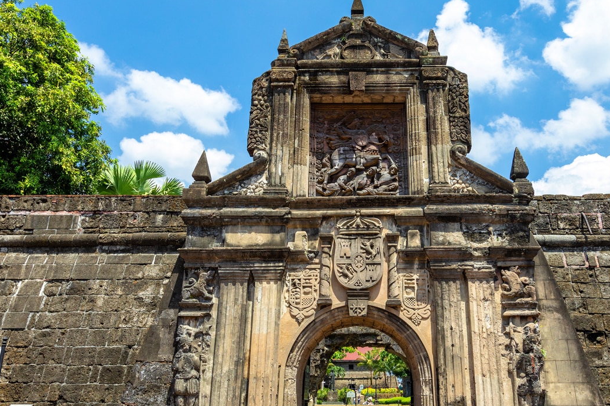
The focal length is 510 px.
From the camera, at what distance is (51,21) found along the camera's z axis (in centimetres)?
1788

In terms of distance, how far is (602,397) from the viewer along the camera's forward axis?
854cm

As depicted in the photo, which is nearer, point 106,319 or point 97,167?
point 106,319

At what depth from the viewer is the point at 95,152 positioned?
711 inches

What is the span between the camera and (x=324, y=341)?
1454 cm

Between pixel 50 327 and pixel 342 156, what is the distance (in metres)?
6.72

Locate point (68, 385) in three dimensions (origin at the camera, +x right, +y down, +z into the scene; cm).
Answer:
(-430, 334, 993)

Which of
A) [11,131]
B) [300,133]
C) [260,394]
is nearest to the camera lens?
[260,394]

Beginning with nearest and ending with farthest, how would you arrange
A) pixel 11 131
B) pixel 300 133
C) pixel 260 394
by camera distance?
pixel 260 394, pixel 300 133, pixel 11 131

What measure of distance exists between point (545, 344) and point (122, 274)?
334 inches

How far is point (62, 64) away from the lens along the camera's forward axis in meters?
17.9

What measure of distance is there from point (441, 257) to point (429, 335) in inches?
54.4

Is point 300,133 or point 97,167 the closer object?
point 300,133

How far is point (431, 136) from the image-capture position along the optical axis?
993 centimetres

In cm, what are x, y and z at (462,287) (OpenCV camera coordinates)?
(280, 150, 890)

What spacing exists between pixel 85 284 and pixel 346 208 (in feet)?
19.0

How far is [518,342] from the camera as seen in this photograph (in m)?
8.50

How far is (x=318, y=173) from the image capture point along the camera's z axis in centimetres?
1046

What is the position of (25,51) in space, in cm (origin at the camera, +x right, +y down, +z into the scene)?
(-847, -466, 1653)

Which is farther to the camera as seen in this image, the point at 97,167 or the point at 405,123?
the point at 97,167

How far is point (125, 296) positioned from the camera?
10887mm

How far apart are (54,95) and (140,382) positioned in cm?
1038

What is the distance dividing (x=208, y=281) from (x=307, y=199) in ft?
7.59
